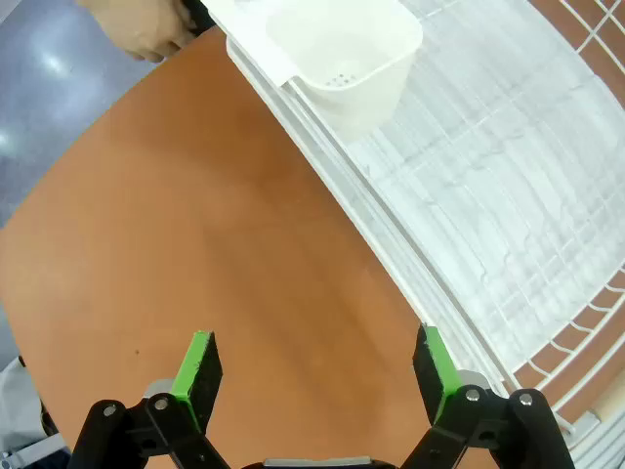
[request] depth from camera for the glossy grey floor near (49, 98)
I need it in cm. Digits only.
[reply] 126.4
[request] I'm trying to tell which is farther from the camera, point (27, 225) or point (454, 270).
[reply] point (27, 225)
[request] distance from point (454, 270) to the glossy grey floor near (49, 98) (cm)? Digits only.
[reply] 183.1
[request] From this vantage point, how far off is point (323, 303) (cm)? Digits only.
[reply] 29.5
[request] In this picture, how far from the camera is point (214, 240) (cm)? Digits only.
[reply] 31.2
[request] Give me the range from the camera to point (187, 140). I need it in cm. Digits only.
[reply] 32.6
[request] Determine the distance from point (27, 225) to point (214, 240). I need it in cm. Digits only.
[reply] 27.3
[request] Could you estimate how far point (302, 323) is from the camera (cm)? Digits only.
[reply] 29.5
